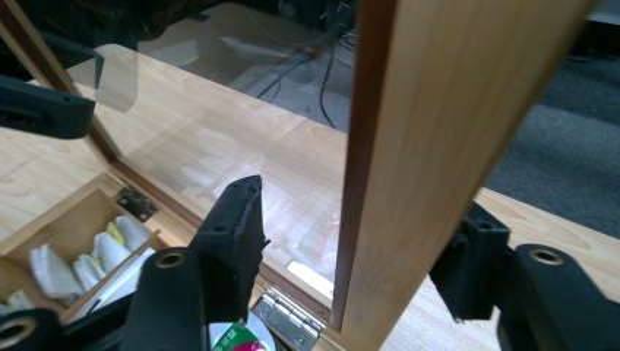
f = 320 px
does pixel <111, 201> sit closer to the lens than pixel <554, 130> does
Yes or no? Answer: Yes.
Distance between pixel <557, 208> and pixel <258, 332> please
[inches] Just the number. Answer: 49.2
does the camera sit more than 86 inches from pixel <557, 208>
Yes or no? Answer: No.
Say the depth of pixel <258, 332>. [inches] Just the number. Answer: 6.8
At what distance from the camera does pixel <81, 242> appear in inches? Just the number. Answer: 9.4
